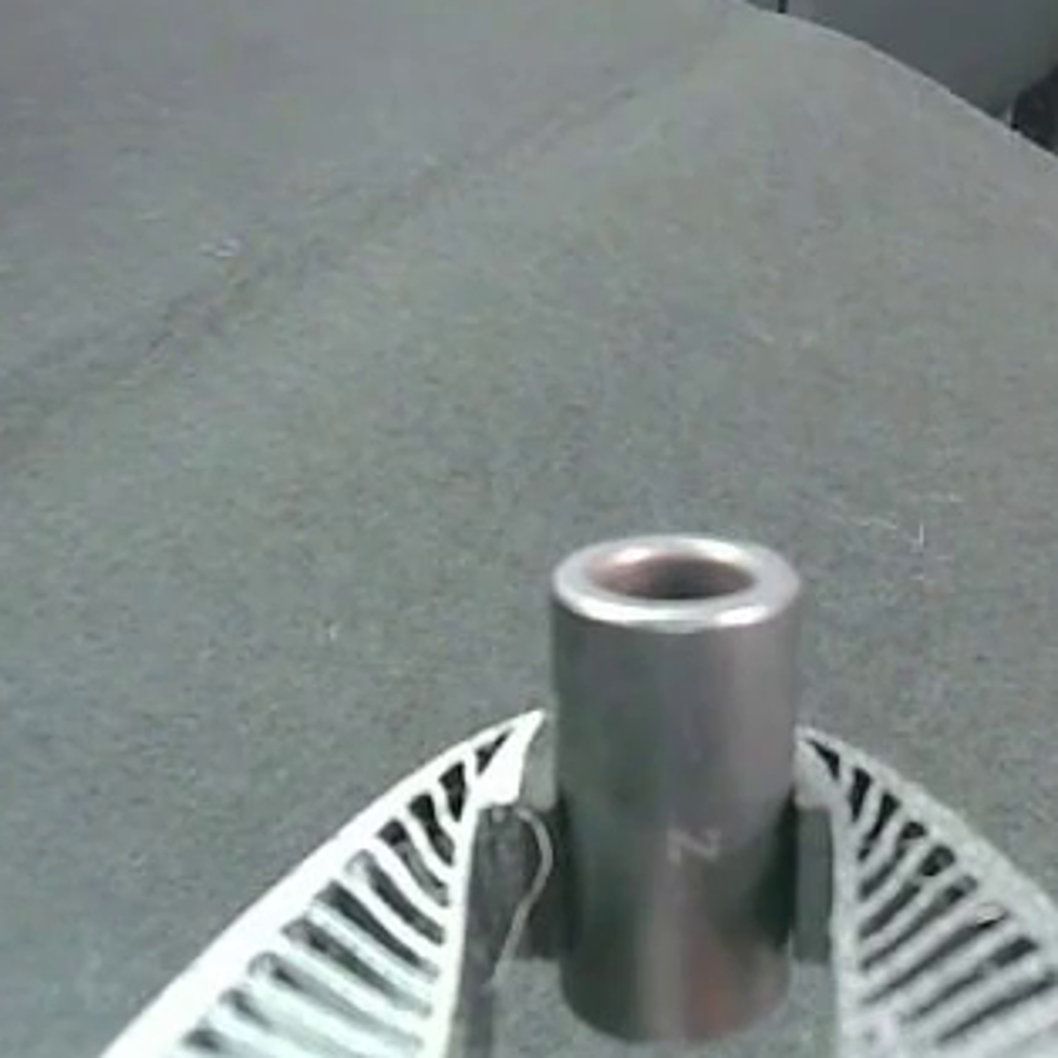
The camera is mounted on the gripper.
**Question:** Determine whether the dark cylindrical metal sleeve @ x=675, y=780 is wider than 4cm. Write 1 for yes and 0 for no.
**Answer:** 0

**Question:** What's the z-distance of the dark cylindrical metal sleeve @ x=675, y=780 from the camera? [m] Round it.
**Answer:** 0.11

